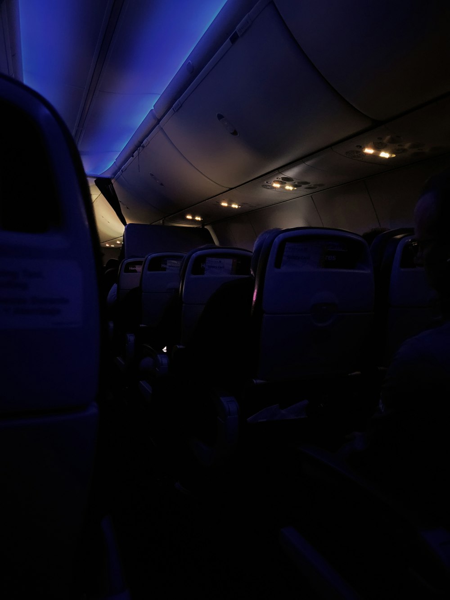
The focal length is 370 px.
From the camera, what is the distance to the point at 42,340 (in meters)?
0.67

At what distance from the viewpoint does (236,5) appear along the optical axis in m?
3.28

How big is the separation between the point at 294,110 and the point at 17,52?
313 cm

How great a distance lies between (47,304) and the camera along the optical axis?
2.17 feet

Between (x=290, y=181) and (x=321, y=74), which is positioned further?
(x=290, y=181)

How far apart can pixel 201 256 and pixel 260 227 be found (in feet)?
21.5

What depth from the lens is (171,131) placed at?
5.96 meters

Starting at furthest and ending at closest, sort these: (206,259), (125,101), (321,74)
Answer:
(125,101) → (321,74) → (206,259)

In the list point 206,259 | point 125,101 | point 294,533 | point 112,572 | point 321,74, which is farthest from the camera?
point 125,101

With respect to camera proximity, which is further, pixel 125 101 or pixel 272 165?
pixel 125 101

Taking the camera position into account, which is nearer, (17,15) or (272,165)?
(17,15)

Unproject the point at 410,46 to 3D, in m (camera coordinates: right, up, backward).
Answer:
(1.23, 1.69, -2.46)

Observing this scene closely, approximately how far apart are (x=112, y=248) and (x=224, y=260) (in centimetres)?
1680

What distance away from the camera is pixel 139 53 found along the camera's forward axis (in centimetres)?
469

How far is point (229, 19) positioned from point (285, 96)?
2.75ft

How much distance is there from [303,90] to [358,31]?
0.84m

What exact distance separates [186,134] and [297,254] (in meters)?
4.66

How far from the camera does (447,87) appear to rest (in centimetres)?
268

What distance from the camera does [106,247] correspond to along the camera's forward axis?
18.2 metres

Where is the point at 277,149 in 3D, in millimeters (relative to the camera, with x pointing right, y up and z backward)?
(641, 1842, -4520)

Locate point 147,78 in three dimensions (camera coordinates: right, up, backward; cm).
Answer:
(-114, 325, -543)

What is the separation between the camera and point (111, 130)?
776 centimetres

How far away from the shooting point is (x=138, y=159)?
25.9 feet
